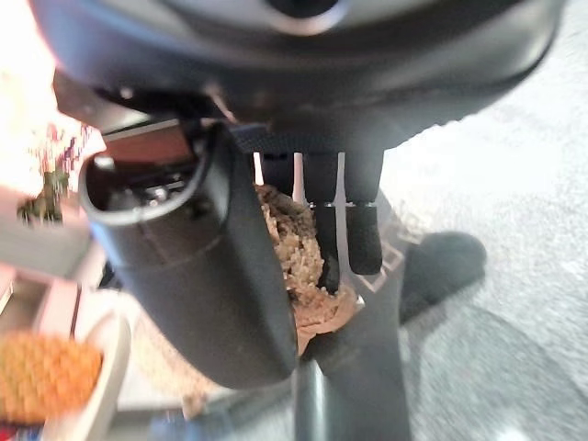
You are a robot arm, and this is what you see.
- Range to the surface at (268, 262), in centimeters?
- 8.0 cm
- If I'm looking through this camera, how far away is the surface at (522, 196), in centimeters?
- 40.9 cm
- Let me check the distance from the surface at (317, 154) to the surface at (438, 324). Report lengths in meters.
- 0.401 m
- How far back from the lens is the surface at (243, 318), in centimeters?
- 7.6 cm
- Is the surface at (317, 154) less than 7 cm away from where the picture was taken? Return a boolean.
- false
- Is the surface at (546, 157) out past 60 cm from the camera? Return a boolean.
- false
